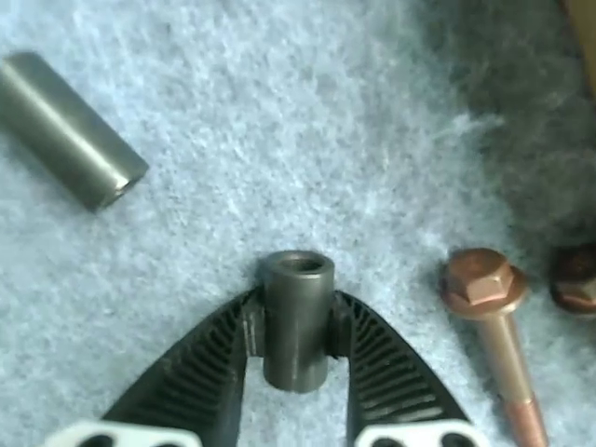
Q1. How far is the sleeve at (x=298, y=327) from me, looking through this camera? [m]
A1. I'd estimate 0.104 m.

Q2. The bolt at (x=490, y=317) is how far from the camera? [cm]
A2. I'd estimate 9.9 cm.

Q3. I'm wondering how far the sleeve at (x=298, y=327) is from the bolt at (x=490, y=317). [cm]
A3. approx 4.6 cm

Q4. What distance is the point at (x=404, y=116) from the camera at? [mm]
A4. The depth is 96 mm.

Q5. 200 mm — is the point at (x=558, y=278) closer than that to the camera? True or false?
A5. True

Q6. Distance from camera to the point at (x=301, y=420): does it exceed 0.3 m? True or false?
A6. False

